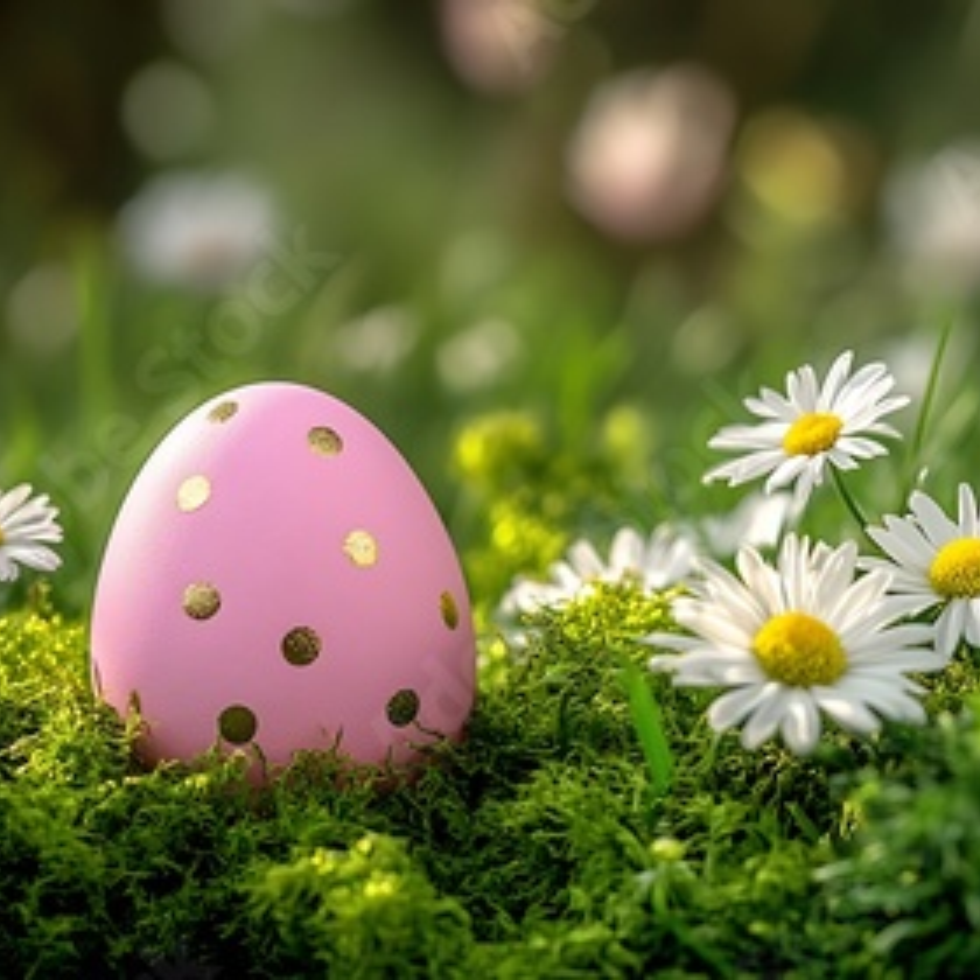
1. Hey, how wide's the egg shell? In centimeters, please. A rough figure will do.
4 cm.
2. Please, the length of the white daisy flower located at column 799, row 645? In centimeters, please. A rough figure will do.
3 cm.
3. Now find how far the egg shell located at column 281, row 589 is from the white daisy flower located at column 799, row 645. In centimeters, please. A rough figure will do.
6 cm.
4. what depth is the white daisy flower located at column 799, row 645 at
In centimeters, please. A rough figure will do.
33 cm.
